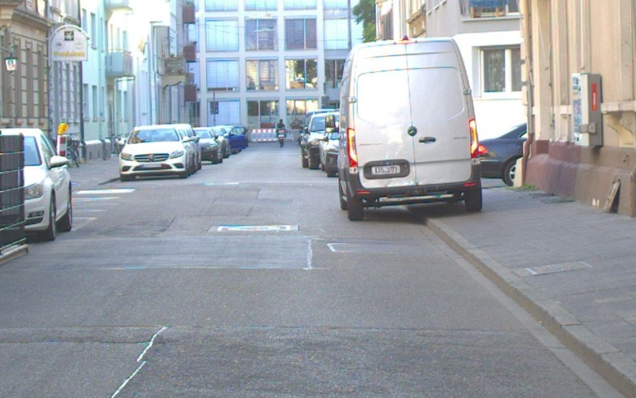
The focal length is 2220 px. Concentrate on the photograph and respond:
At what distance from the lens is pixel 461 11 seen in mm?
61683

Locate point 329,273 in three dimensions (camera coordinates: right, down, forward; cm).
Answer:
(11, 75, 2276)

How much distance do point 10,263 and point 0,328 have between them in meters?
6.18

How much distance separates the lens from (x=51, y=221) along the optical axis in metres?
27.9

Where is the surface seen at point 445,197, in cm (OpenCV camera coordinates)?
(185, -2, 3238)

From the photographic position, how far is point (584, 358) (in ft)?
51.3

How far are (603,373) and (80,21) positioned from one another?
60014 millimetres

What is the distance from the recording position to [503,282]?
22194 millimetres

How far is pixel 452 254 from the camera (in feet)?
88.6

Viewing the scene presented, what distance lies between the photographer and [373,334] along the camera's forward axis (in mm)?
16740

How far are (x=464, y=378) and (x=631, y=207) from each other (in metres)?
15.8

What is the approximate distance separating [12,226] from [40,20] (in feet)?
129

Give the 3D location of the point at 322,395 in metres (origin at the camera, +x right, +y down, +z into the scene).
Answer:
(0.03, 1.13, 12.95)

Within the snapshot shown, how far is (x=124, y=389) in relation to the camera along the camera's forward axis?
517 inches

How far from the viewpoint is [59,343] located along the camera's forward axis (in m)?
15.8

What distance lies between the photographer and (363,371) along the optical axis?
1412 centimetres

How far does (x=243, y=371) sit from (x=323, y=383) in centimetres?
63
